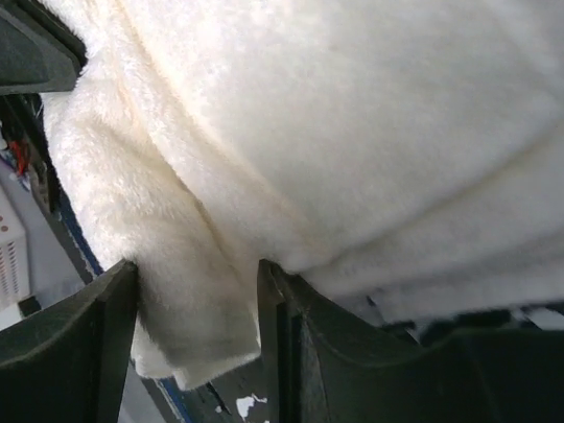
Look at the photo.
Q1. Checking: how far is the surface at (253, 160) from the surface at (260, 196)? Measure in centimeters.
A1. 1.0

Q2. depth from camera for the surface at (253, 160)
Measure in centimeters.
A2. 12.1

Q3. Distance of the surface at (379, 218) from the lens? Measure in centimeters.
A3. 10.3

